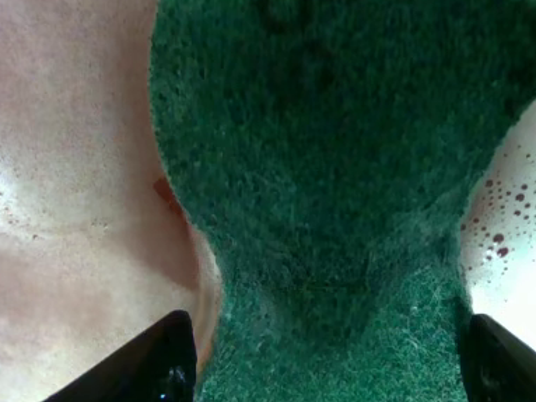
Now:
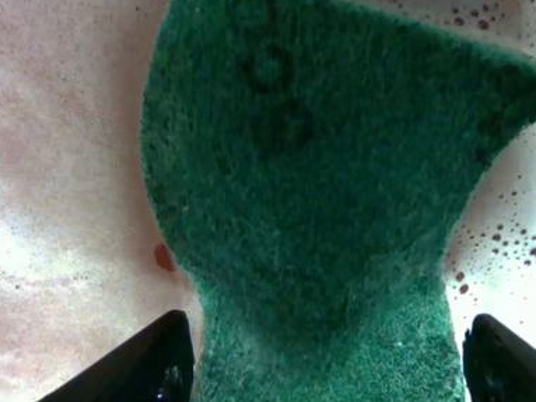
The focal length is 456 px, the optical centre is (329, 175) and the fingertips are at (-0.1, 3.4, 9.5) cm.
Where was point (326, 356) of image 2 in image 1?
[345, 321]
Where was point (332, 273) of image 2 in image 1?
[352, 233]
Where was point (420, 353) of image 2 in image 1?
[436, 316]
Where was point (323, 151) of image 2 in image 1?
[344, 98]
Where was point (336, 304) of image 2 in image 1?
[356, 266]
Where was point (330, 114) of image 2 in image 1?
[352, 56]
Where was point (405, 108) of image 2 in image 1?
[432, 51]
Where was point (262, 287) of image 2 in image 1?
[278, 248]
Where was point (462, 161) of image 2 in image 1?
[489, 113]
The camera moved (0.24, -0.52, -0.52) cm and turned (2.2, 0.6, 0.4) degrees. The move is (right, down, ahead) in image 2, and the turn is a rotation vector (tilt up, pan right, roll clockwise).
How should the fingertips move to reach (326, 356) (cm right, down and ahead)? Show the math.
Same point in image 1: (345, 321)
Lens distortion: small
Corrected for the turn = (345, 321) rotated by (-2.2, -0.6, -0.4) degrees = (341, 340)
Disparity in y = 340 - 356 = -16 px
Pixels from centre = 340 - 175 = 165 px
Depth = (focal length * move down - pixels from centre * move ahead) / disparity = (456 * (-0.52) - 165 * (-0.52)) / (-16) = (-237.12 - (-85.8)) / (-16) = -151.32 / (-16) = 9.5 cm
Right of the camera = (x - centre x) * depth / focal length = (326 - 329) * 9.5 / 456 = -0.1 cm
Down from the camera = (y - centre y) * depth / focal length = (356 - 175) * 9.5 / 456 = 3.8 cm
Offset = (right, down, depth) - fingertips = (-0.1, 3.8, 9.5) - (-0.1, 3.4, 9.5) = (0.0, 0.4, 0.0) cm
Would the fingertips close on that exact spot? yes
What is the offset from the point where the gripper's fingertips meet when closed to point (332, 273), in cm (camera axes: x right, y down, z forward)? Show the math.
Same point in image 1: (352, 233)
Lens distortion: small
Corrected for the turn = (352, 233) rotated by (-2.2, -0.6, -0.4) degrees = (348, 251)
Disparity in y = 251 - 273 = -22 px
Pixels from centre = 251 - 175 = 76 px
Depth = (focal length * move down - pixels from centre * move ahead) / disparity = (456 * (-0.52) - 76 * (-0.52)) / (-22) = (-237.12 - (-39.52)) / (-22) = -197.6 / (-22) = 9.0 cm
Right of the camera = (x - centre x) * depth / focal length = (332 - 329) * 9.0 / 456 = 0.1 cm
Down from the camera = (y - centre y) * depth / focal length = (273 - 175) * 9.0 / 456 = 1.9 cm
Offset = (right, down, depth) - fingertips = (0.1, 1.9, 9.0) - (-0.1, 3.4, 9.5) = (0.2, -1.5, -0.5) cm
Would the fingertips close on that exact spot? maybe
